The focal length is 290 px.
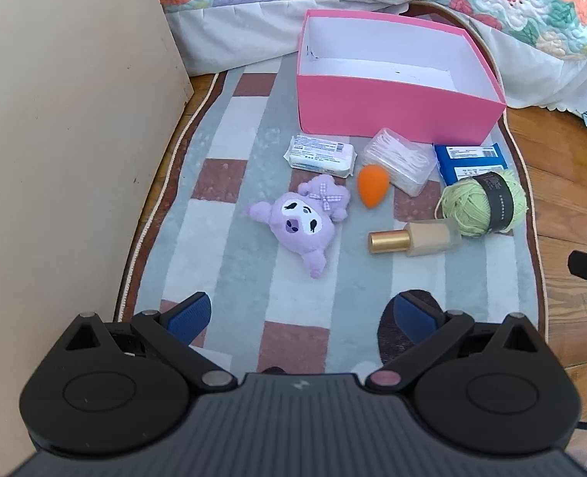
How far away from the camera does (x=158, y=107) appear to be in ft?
1.183

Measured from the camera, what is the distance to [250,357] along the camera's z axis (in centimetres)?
29.1

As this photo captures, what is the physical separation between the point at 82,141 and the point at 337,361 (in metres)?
0.359

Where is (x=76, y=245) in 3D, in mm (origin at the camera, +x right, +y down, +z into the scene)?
(-231, 10, 241)

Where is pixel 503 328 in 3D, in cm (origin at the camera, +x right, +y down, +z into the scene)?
(6.7, 2.9, 7.1)

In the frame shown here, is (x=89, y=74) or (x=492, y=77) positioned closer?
(x=89, y=74)

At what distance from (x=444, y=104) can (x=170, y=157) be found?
0.395m

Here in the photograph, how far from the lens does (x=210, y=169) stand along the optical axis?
38.3 cm

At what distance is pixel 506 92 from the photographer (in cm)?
39.3

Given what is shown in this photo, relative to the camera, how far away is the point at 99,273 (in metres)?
0.283

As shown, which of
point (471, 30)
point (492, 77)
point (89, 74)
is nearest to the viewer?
point (89, 74)

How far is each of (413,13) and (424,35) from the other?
0.098 meters

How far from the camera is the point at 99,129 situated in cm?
25.1

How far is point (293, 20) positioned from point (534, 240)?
54.7 cm

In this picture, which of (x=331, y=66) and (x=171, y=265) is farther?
(x=331, y=66)

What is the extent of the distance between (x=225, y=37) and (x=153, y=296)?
44.1cm

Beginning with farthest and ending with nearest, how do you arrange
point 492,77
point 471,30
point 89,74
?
point 471,30 → point 492,77 → point 89,74

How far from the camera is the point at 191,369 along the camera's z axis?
0.211 feet

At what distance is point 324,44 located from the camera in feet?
1.416

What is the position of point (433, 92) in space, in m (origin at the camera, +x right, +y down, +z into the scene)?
(0.169, -0.175, 0.284)

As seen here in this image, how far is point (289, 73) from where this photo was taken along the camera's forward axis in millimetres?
453

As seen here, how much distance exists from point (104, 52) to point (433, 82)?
1.710ft

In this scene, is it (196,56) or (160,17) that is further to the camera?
(196,56)
